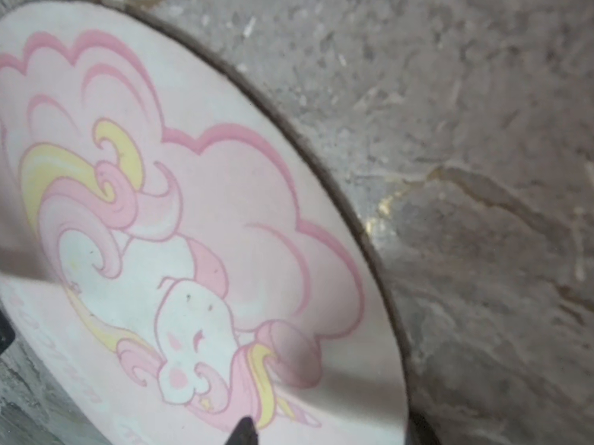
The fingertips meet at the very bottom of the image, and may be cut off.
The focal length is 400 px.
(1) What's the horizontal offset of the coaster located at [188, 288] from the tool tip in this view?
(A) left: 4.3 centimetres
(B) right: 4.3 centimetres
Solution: A
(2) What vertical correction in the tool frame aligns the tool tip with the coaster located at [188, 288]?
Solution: Up: 2.0 centimetres
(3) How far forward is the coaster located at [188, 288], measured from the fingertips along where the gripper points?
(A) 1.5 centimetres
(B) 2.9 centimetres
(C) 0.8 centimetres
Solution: B
